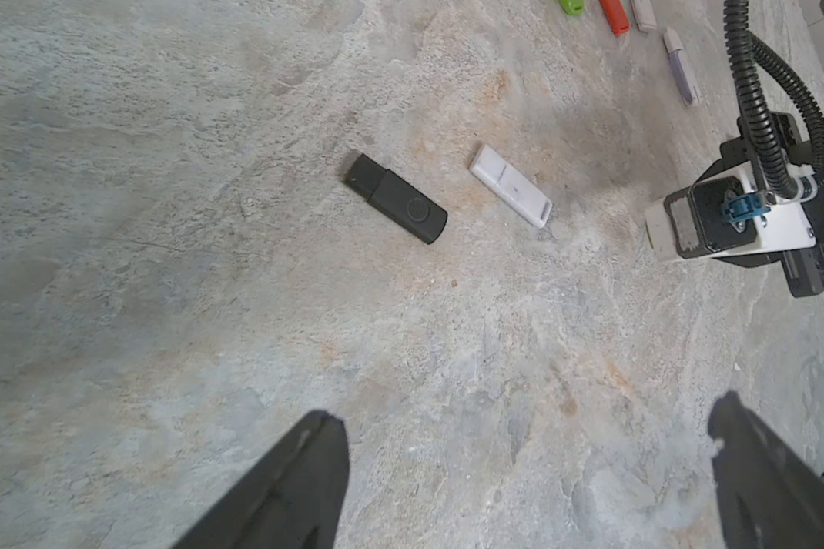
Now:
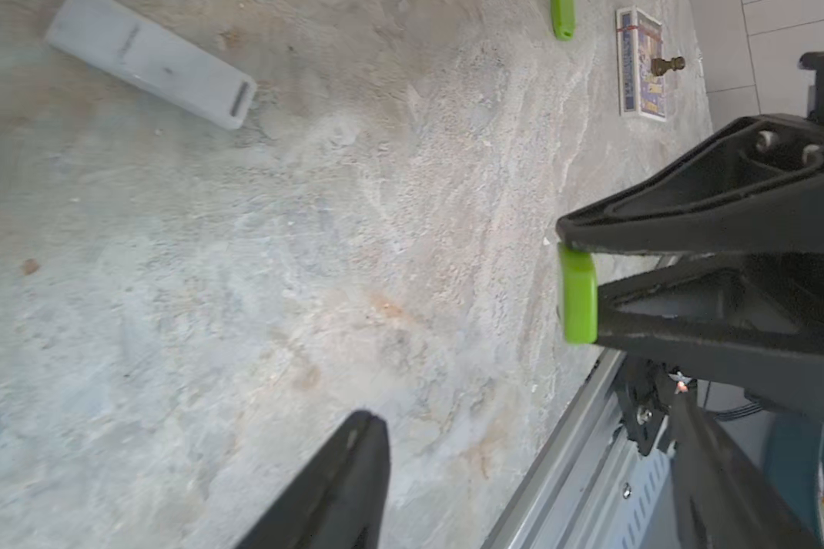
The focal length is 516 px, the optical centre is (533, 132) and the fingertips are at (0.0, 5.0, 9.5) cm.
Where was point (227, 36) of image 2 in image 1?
[537, 176]
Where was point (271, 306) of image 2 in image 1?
[551, 346]
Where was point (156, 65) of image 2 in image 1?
[511, 186]
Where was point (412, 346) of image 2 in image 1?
[634, 414]
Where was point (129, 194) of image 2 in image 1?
[492, 255]
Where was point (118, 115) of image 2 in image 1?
[491, 212]
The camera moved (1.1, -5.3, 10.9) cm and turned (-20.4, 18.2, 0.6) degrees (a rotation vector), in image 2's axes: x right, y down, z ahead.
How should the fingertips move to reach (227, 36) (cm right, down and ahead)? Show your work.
In image 1: (537, 176)
Lens distortion: small
Without the rotation = (537, 176) rotated by (20.4, -18.2, -0.6) degrees = (362, -15)
Parallax in x = 362 − 227 = 135 px
Pixels from centre = 362 − 533 = -171 px
Depth = (focal length × move right − pixels from centre × move ahead) ÷ parallax = (516 × 1.1 − (-171) × 10.9) ÷ 135 = (567.6 − (-1863.9)) ÷ 135 = 2431.5 ÷ 135 = 18.0 cm
Right of the camera ≈ -10.6 cm
Down from the camera ≈ -3.1 cm
Offset = (right, down, depth) − fingertips = (-10.6, -3.1, 18.0) − (0.0, 5.0, 9.5) = (-10.6, -8.1, 8.5) cm
Between the fingers? no
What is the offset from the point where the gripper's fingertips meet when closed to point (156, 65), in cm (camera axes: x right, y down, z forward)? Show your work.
In image 1: (511, 186)
Lens distortion: small
Without the rotation = (511, 186) rotated by (20.4, -18.2, -0.6) degrees = (333, -4)
Parallax in x = 333 − 156 = 177 px
Pixels from centre = 333 − 533 = -200 px
Depth = (focal length × move right − pixels from centre × move ahead) ÷ parallax = (516 × 1.1 − (-200) × 10.9) ÷ 177 = (567.6 − (-2180)) ÷ 177 = 2747.6 ÷ 177 = 15.5 cm
Right of the camera = (x − centre x) × depth ÷ focal length = (156 − 533) × 15.5 ÷ 516 = -11.3 cm
Down from the camera = (y − centre y) × depth ÷ focal length = (65 − 132) × 15.5 ÷ 516 = -2.0 cm
Offset = (right, down, depth) − fingertips = (-11.3, -2.0, 15.5) − (0.0, 5.0, 9.5) = (-11.3, -7.0, 6.0) cm
Between the fingers? no
